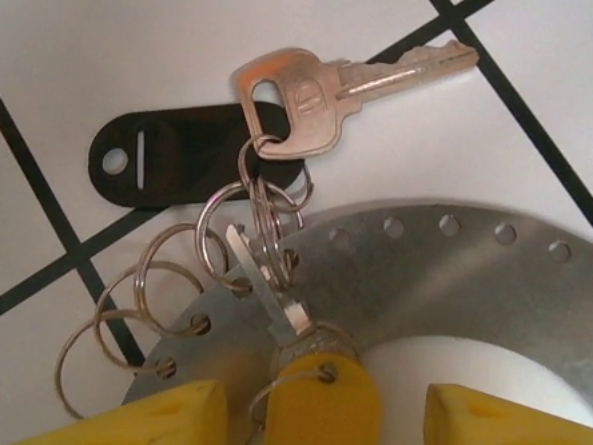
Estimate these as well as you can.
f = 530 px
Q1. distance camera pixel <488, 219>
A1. about 4.3 in

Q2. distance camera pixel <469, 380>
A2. about 4.3 in

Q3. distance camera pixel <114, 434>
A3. about 2.9 in

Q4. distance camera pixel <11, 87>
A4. about 5.0 in

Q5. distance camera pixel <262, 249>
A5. about 4.6 in

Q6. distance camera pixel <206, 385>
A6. about 3.4 in

